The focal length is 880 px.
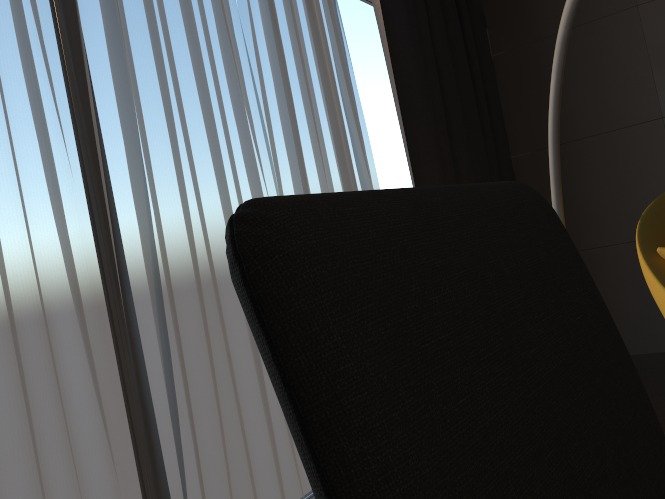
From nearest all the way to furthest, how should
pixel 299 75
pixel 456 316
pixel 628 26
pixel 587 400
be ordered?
1. pixel 456 316
2. pixel 587 400
3. pixel 299 75
4. pixel 628 26

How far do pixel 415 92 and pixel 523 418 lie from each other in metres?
3.91

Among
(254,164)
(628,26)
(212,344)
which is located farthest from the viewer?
(628,26)

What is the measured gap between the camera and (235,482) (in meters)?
3.02

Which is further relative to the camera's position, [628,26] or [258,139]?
[628,26]

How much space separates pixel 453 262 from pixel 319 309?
0.12 m

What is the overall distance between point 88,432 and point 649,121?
4.32 metres

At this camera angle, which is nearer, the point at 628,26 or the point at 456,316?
the point at 456,316

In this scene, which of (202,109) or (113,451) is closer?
(113,451)

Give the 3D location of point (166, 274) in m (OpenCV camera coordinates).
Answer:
(-0.53, 0.08, 2.85)

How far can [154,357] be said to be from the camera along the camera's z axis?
8.92ft

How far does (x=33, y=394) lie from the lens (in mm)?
2320

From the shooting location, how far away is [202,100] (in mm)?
3189

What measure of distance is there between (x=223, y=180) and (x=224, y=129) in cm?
24

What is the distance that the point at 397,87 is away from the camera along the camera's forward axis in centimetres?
419

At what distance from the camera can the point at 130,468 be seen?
256 centimetres

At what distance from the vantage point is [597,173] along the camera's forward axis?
5445 mm

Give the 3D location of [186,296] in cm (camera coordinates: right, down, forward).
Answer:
(-48, 15, 294)

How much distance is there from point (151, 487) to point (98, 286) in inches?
23.7

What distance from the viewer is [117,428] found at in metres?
2.55

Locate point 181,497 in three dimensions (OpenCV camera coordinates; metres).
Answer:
(-0.45, 0.74, 2.70)

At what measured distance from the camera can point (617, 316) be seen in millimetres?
5479

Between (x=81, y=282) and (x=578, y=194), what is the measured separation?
381cm
